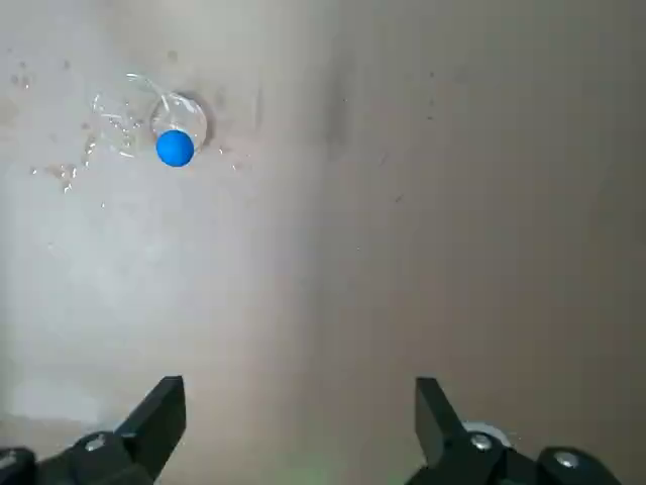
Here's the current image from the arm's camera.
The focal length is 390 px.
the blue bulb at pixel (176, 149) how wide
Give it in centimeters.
3.3 centimeters
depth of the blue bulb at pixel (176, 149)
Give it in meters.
0.361 meters
